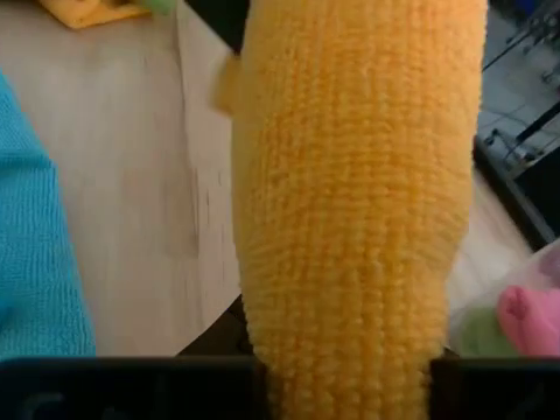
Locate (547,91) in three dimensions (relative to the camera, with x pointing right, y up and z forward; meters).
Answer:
(2.383, 1.056, 3.473)

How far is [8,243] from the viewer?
0.16 metres

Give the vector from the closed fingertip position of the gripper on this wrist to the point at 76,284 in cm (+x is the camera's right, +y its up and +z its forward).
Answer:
(-9.7, -1.4, 5.6)

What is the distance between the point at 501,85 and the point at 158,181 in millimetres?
3997

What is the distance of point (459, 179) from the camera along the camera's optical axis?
2.72 inches

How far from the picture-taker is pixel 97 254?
0.19 meters

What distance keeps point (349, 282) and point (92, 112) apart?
0.24 meters

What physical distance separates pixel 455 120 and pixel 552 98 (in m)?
4.23

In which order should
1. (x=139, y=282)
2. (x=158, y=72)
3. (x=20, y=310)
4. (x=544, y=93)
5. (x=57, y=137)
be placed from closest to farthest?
(x=20, y=310), (x=139, y=282), (x=57, y=137), (x=158, y=72), (x=544, y=93)

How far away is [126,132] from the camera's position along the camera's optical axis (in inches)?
9.77

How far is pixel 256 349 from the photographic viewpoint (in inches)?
2.39

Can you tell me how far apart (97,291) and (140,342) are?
1.28 inches

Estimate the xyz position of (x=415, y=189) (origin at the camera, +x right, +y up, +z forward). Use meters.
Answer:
(0.023, 0.003, 0.065)

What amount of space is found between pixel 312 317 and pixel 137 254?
16.1 centimetres

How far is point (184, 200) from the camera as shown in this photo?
23.8 centimetres

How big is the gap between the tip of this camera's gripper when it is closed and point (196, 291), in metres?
0.11

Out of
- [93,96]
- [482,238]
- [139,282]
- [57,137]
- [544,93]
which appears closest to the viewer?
[139,282]

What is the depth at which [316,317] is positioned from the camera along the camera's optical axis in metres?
0.06

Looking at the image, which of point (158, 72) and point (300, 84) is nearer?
point (300, 84)

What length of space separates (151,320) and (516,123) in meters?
3.69

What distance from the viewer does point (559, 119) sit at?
3.28 metres

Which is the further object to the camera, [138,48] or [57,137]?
[138,48]

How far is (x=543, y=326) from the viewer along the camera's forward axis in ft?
0.75

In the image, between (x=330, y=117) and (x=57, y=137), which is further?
(x=57, y=137)

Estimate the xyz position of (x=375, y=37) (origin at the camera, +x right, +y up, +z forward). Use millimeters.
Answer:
(17, 31, 68)

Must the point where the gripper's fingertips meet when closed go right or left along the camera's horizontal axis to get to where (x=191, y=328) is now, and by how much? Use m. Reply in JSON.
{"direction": "left", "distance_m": 0.050}

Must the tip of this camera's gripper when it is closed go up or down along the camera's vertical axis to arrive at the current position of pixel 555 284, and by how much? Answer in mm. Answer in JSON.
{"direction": "down", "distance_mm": 32}
